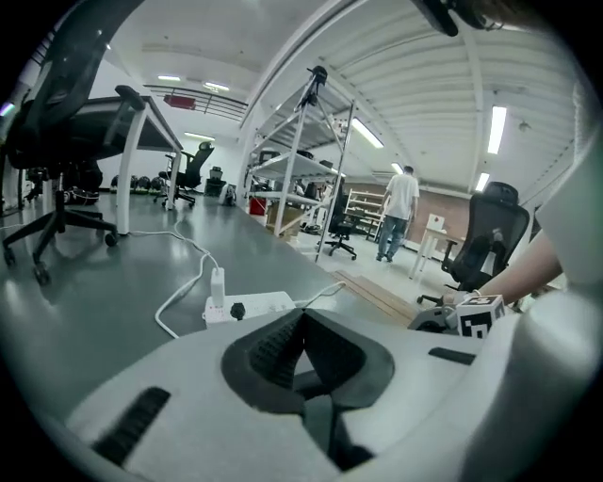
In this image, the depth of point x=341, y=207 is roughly 2091 millimetres.
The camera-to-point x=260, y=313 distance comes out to 309 millimetres.
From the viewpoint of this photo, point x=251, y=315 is 296 millimetres away.
